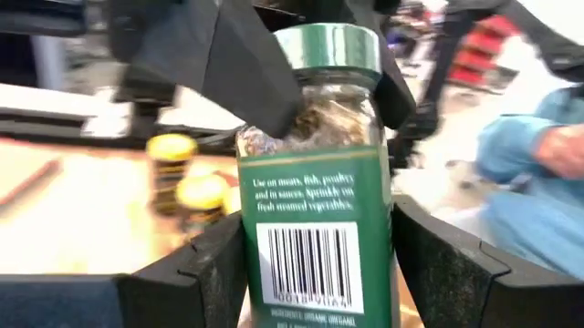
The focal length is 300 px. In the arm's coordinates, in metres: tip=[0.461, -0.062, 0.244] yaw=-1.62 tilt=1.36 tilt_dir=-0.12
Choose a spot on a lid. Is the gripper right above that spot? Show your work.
Lid: at (330, 47)
Spot straight below the gripper: (321, 217)
Gap right in the picture ~ -0.017 m, after correcting for the viewing angle (in raw pixels, the point is right of the landing spot)
Gap up in the picture ~ 0.001 m
Picture right, in the arm's axes = (cos(yaw), sin(yaw)) = (cos(-1.62), sin(-1.62)) = (-0.049, -0.999)
Picture up, in the arm's axes = (-sin(yaw), cos(yaw)) = (0.999, -0.049)
Move = gap right * picture right + gap up * picture up = -0.017 * (-0.049, -0.999) + 0.001 * (0.999, -0.049) = (0.002, 0.017) m
Target = tip + move = (0.461, -0.062) + (0.002, 0.017) = (0.463, -0.045) m
Distance to move = sqrt(0.002**2 + 0.017**2) = 0.017 m
Lined up (within 0.02 m)? 0.017 < 0.02, so yes
